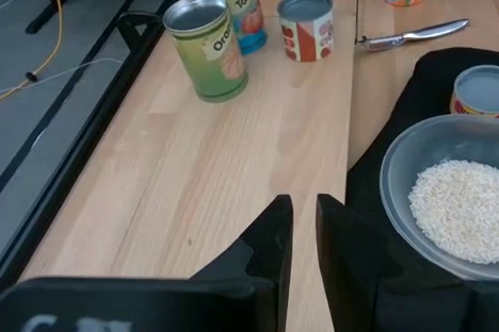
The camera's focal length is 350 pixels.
In the pointing direction, the distance still to close between the jaws and the orange-patterned can at (491, 88) is 0.252 metres.
The fingertips lie closer to one of the utensil at (376, 44) and the tomato can at (305, 6): the tomato can.
Aligning the claw with the green-labelled can at (196, 20) in the tool frame takes 0.088 metres left and 0.057 metres up.
Taken left-right from the claw, the orange-patterned can at (491, 88) is located 0.214 metres right.
The axial distance from the jaws to the green-labelled can at (196, 20) is 0.292 metres.
